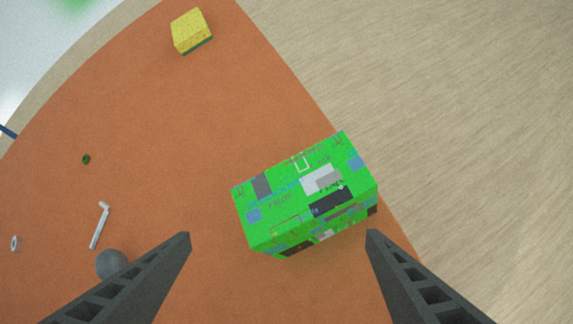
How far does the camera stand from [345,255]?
0.720ft

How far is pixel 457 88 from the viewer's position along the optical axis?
116.2 cm

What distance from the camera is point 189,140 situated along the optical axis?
12.86 inches

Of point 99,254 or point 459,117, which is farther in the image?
point 459,117

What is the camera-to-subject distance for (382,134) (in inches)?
46.60

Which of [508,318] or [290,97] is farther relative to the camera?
[508,318]

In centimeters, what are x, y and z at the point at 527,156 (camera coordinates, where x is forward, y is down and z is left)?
(91.9, -2.3, -107.1)

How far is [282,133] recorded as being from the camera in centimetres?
29.0

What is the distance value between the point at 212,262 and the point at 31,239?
0.443 m

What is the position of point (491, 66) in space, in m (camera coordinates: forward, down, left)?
(1.148, -0.509, -1.092)

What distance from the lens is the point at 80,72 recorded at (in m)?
0.571

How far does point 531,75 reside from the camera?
1049mm

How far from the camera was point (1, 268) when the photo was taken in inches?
14.91

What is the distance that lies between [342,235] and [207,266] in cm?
13.3

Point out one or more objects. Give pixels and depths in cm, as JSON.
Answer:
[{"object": "ball", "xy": [109, 262], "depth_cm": 24.2}, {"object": "sponge", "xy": [190, 32], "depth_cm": 39.2}, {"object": "nut", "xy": [86, 159], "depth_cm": 37.6}, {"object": "box", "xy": [306, 198], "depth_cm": 17.7}, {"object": "hex key", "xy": [101, 224], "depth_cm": 30.9}]

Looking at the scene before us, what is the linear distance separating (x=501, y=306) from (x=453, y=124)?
0.804 metres

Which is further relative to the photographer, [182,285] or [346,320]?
[182,285]

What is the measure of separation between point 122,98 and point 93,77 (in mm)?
204
